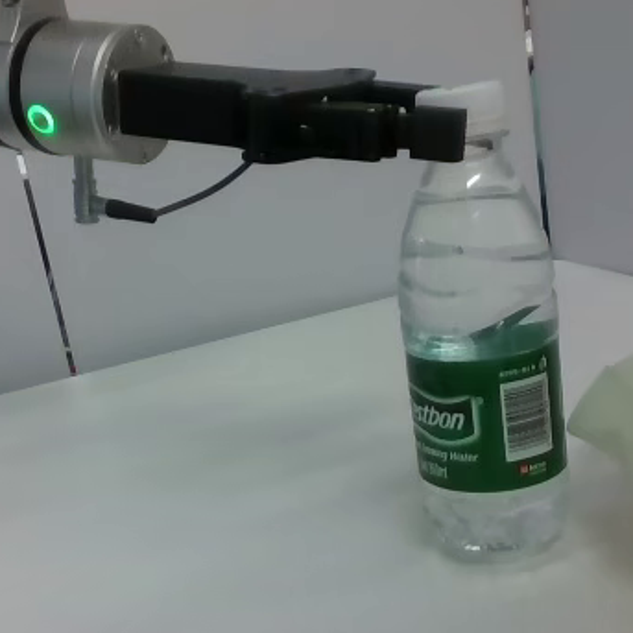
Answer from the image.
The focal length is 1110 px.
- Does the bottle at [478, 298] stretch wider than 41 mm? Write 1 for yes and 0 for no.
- 1
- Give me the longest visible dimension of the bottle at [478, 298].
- 178 mm
